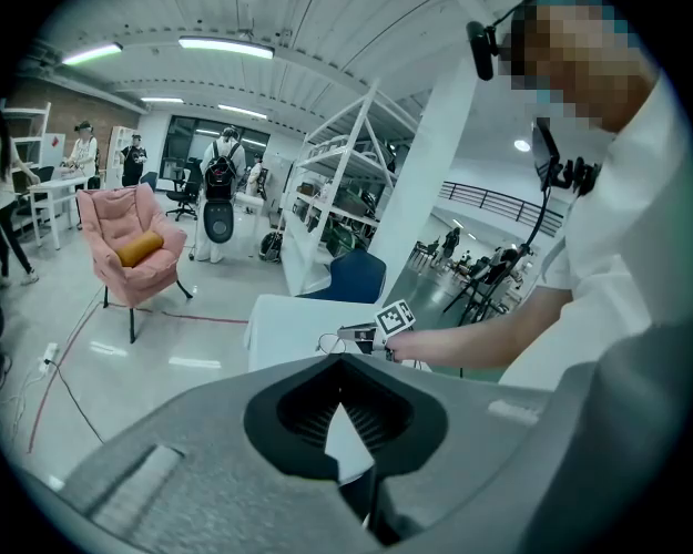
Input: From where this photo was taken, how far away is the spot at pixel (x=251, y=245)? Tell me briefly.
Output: Measured from the camera, the spot at pixel (x=251, y=245) is 2.200 m away.
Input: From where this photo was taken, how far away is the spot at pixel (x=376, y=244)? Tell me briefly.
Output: Measured from the camera, the spot at pixel (x=376, y=244) is 1.291 m away.
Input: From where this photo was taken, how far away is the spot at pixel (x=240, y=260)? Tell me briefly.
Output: Measured from the camera, the spot at pixel (x=240, y=260) is 1.980 m away.
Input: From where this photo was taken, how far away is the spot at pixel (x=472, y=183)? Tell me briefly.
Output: Measured from the camera, the spot at pixel (x=472, y=183) is 4.921 m away.
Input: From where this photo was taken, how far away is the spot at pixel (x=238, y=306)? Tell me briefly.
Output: Measured from the camera, the spot at pixel (x=238, y=306) is 1.352 m away.
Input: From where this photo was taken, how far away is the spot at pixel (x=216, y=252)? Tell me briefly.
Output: Measured from the camera, the spot at pixel (x=216, y=252) is 1.675 m away.
